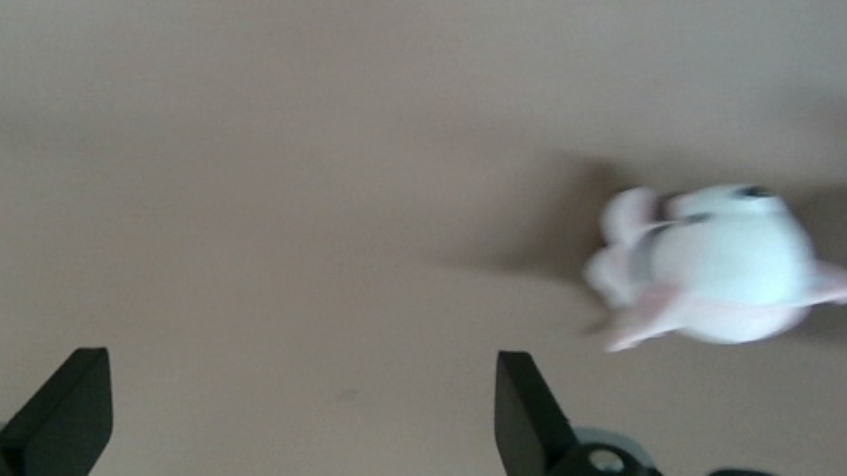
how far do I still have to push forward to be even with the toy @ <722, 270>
It's 273 mm.
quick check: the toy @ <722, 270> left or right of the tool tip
Right.
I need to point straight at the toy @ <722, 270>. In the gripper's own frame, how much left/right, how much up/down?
You'd move 267 mm right and 49 mm down.
